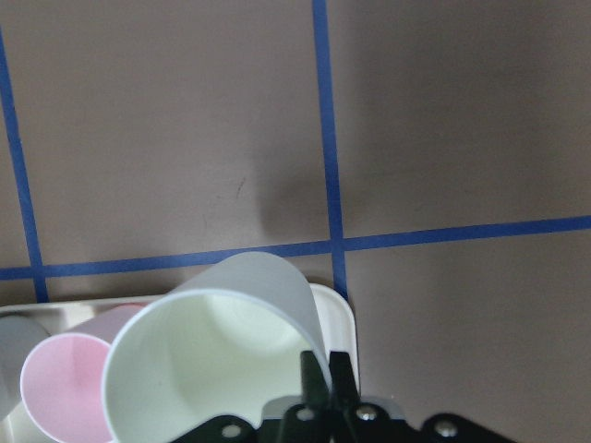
the surface at (341,161) distance from lens: 31.5 cm
the surface at (9,327) to the surface at (3,353) straight line: 2.6 cm
range to the surface at (287,199): 32.2 cm
depth reading for the surface at (560,384): 33.3 cm
measured depth of the surface at (46,377): 27.8 cm
